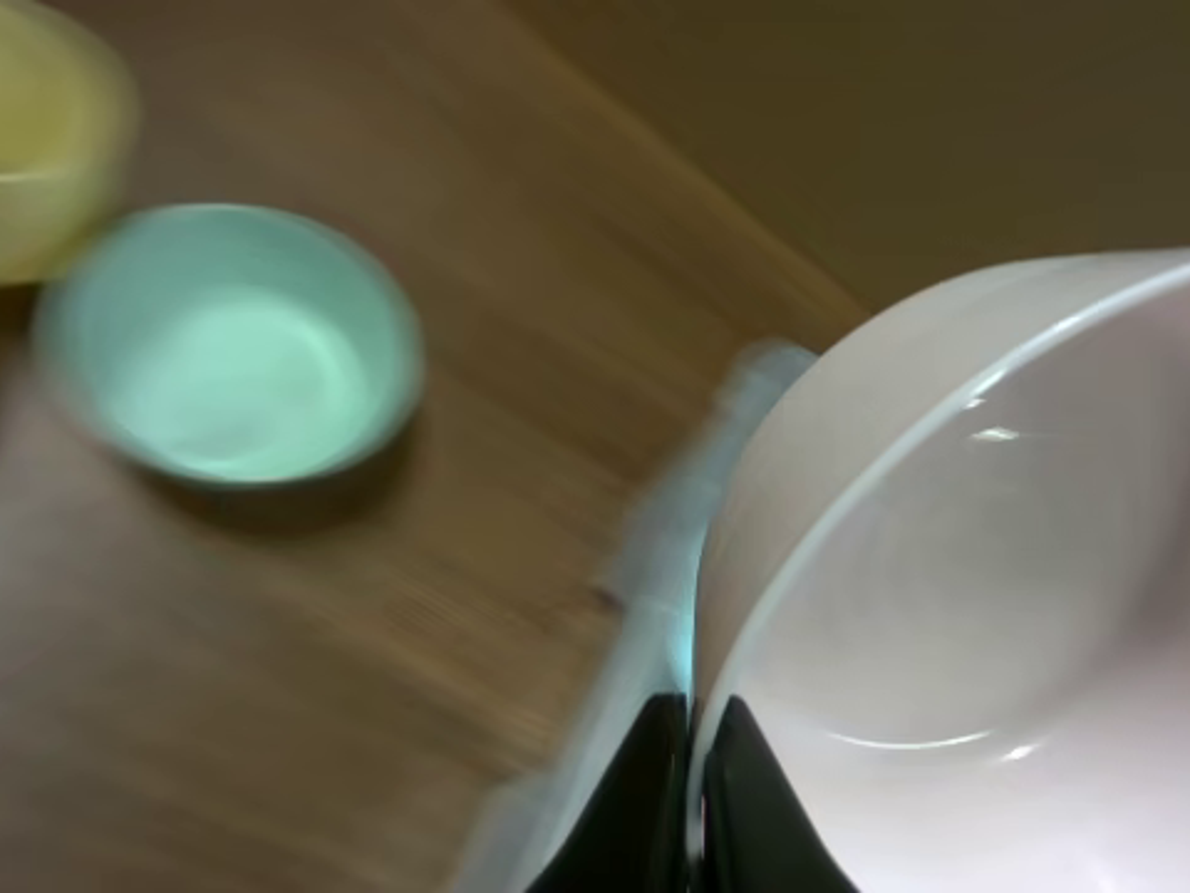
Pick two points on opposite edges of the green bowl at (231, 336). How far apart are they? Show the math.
Physical size ≈ 11.3 cm
Edges: (229, 207), (229, 482)
Size in the image = 482 - 207 = 275 px
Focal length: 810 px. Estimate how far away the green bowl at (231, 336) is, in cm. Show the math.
Distance from the camera = focal length * physical size / size in the image = 810 * 11.3 / 275 = 33.3 cm
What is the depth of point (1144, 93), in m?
0.419
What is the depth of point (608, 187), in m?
0.501
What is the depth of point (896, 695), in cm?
13.7
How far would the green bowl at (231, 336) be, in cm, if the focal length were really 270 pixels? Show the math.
Distance from the camera = focal length * physical size / size in the image = 270 * 11.3 / 275 = 11.1 cm
